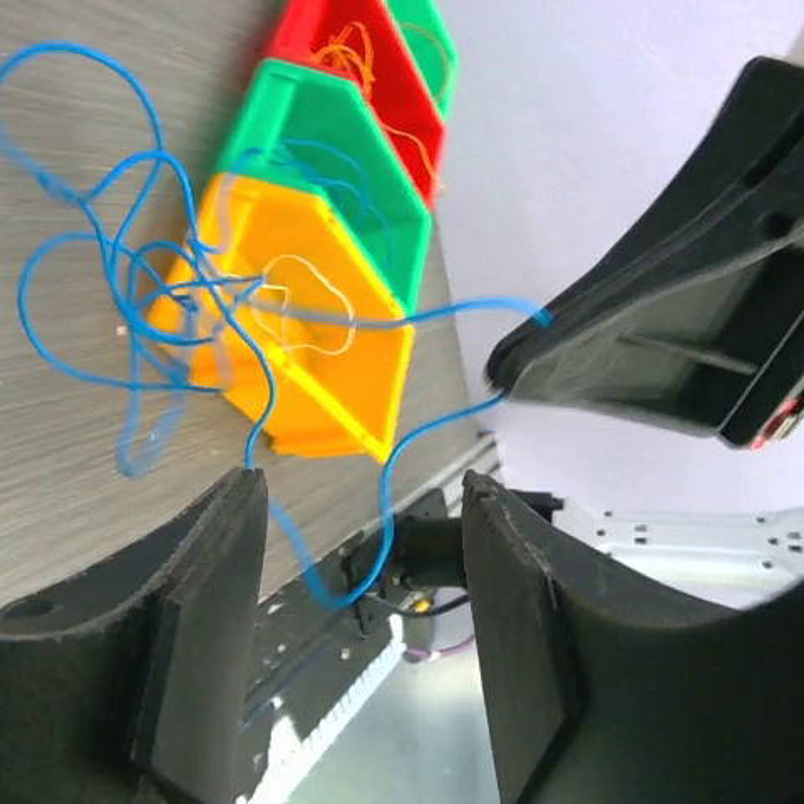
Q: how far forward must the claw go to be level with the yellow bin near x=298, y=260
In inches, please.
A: 11.0 in.
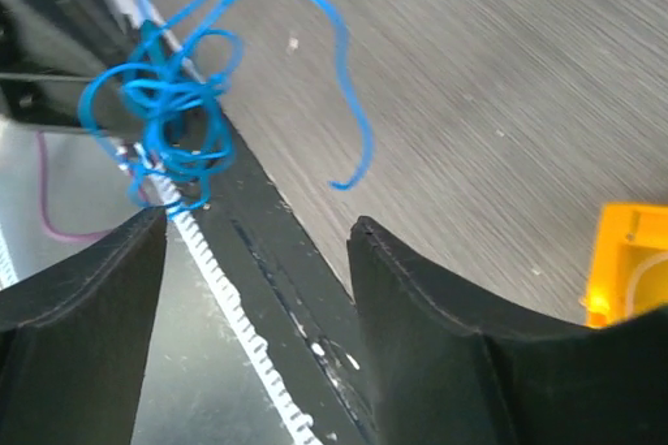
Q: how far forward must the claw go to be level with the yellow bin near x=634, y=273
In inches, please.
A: 1.9 in.
